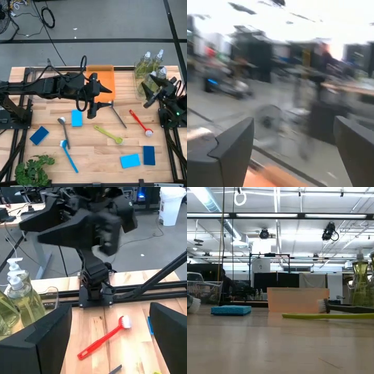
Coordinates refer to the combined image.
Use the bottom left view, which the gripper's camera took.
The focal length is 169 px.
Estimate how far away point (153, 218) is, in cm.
348.7
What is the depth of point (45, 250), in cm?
273.7
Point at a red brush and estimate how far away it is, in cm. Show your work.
Location: (104, 337)
Edge pixels: (79, 353), (129, 319)
Apparent size = √((129 − 79)² + (353 − 319)²) = 60 px
Real size ≈ 18.6 cm
Distance from the camera = focal length × real size ÷ apparent size = 169 × 18.6 ÷ 60 = 52.4 cm
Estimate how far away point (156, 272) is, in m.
0.758
